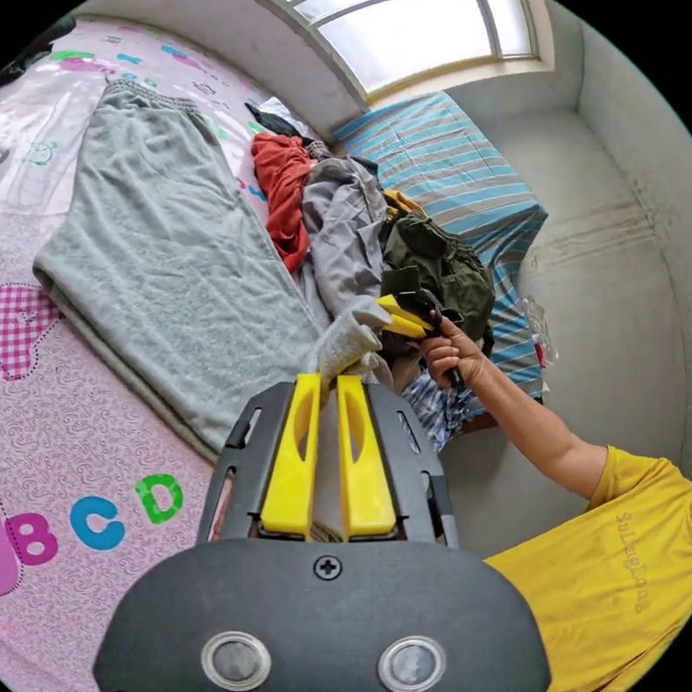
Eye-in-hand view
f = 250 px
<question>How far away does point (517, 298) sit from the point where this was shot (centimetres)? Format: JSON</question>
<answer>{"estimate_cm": 147.2}</answer>
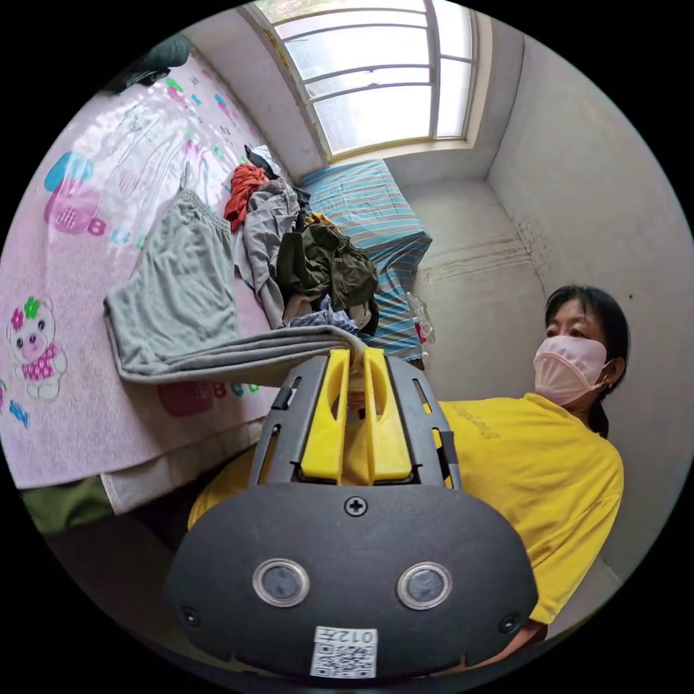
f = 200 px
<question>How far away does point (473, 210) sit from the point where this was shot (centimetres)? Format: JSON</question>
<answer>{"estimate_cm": 225.5}</answer>
